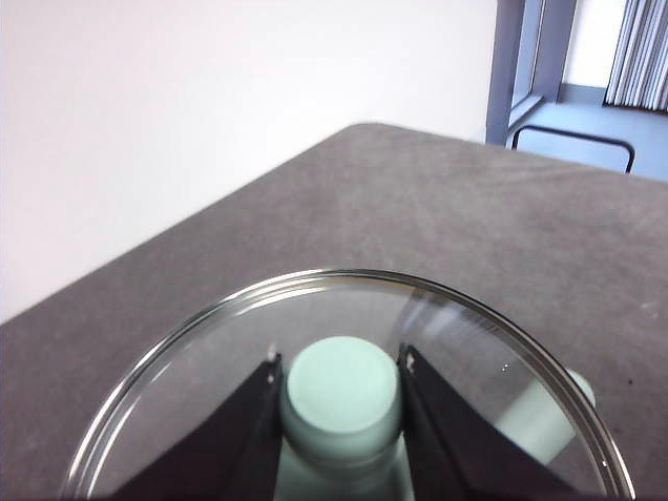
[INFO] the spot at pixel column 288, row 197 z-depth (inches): 26.5
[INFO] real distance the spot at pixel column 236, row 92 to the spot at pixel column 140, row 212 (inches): 8.1
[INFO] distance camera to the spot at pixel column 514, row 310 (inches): 18.2
